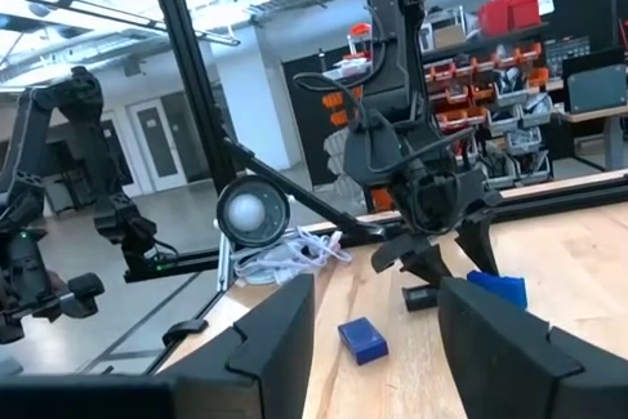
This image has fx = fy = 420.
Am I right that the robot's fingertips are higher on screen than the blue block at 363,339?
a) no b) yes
b
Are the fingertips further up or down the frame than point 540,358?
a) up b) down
a
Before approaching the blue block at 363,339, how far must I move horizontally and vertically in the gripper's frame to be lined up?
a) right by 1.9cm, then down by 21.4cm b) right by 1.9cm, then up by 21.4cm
a
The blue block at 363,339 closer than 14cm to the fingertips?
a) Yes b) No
b
